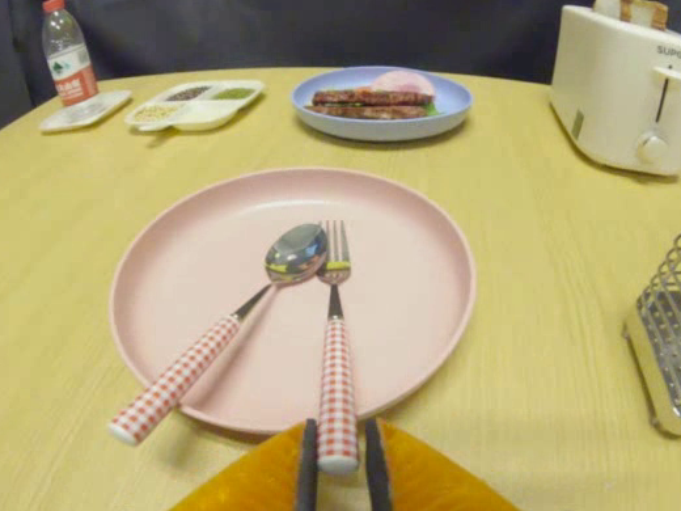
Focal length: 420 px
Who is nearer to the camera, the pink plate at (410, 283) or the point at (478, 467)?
The point at (478, 467)
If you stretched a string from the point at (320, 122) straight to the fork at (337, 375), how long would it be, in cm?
29.7 cm
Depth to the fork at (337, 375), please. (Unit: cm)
16.8 cm
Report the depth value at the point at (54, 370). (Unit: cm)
19.2 cm
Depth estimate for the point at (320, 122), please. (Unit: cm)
38.6 cm
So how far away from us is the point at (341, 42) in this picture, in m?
0.674 m
